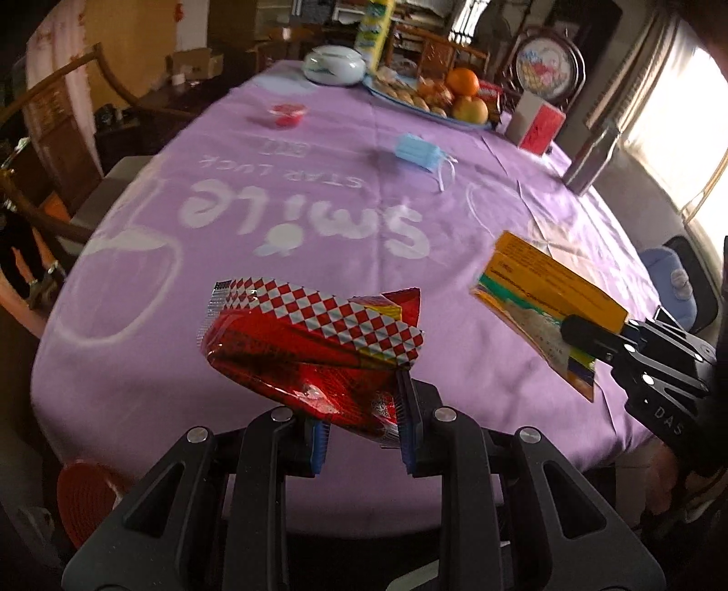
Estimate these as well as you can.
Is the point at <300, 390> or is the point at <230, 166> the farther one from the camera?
the point at <230, 166>
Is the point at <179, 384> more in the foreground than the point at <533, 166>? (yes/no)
Yes
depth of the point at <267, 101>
Estimated at 15.1 inches.
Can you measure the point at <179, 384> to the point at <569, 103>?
Estimated: 39.2 inches.
